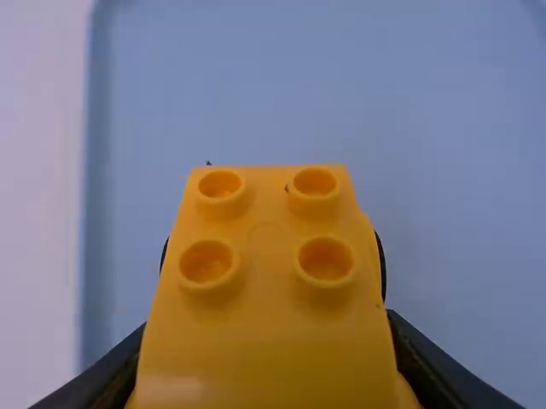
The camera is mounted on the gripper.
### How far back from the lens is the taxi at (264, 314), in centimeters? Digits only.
5.7

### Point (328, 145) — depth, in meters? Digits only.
0.170

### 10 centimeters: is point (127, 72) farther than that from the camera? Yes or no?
Yes.

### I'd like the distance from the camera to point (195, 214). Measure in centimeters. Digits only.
7.2

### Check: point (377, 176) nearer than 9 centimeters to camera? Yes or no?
No.

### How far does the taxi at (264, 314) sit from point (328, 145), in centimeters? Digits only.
12.7

